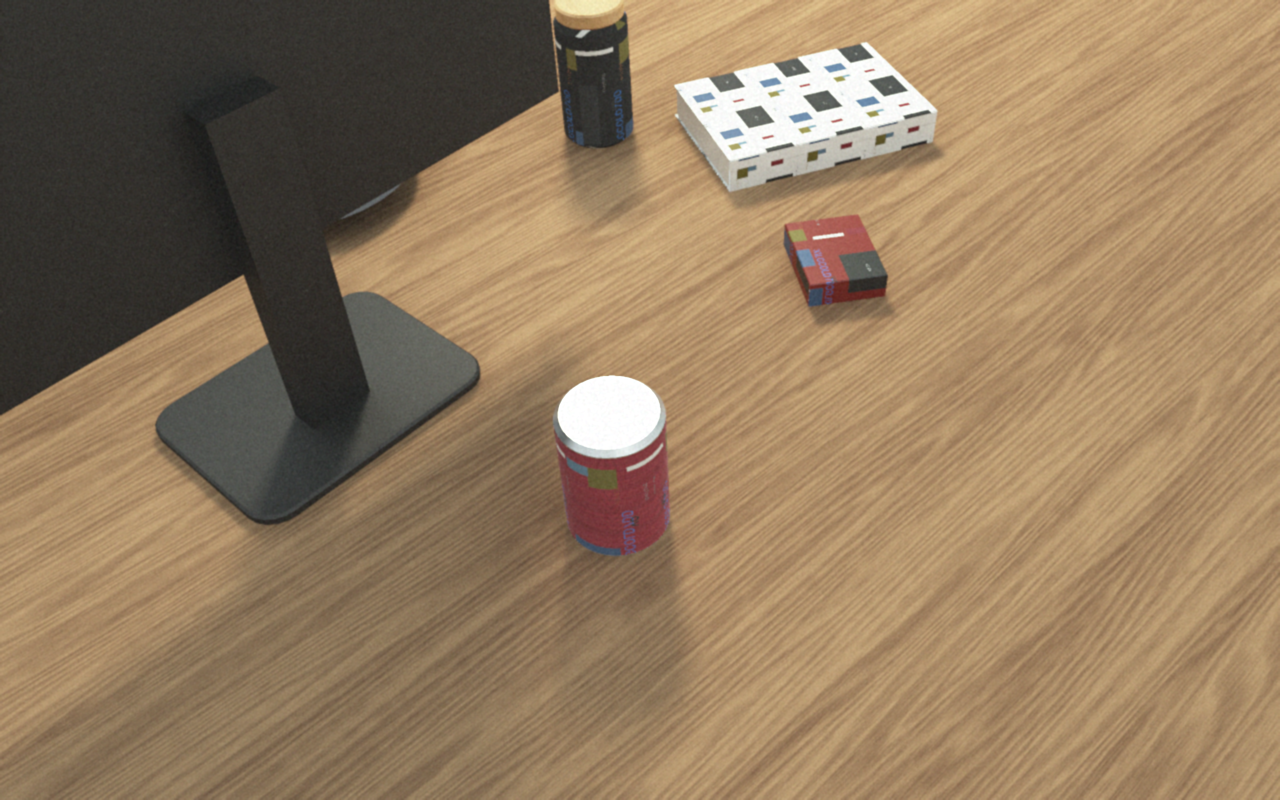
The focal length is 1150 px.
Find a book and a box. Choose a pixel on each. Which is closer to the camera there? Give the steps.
Book: pixel (802, 115), depth ≈ 113.1 cm
Box: pixel (834, 260), depth ≈ 98.6 cm
Depths: 98.6 < 113.1
Closer: box
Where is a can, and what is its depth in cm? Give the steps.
Position in the image: (613, 464)
Opposite edges: (607, 377), (615, 555)
Size in the image = √((615 − 607)² + (555 − 377)²) = 178 px
True size ≈ 12.4 cm
Depth = focal length × true size ÷ size in the image = 1150 × 12.4 ÷ 178 = 80.1 cm
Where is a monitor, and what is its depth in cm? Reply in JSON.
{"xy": [235, 183], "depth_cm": 73.6}
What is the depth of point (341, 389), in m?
0.893
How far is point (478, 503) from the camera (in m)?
0.844
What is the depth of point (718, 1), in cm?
138.5
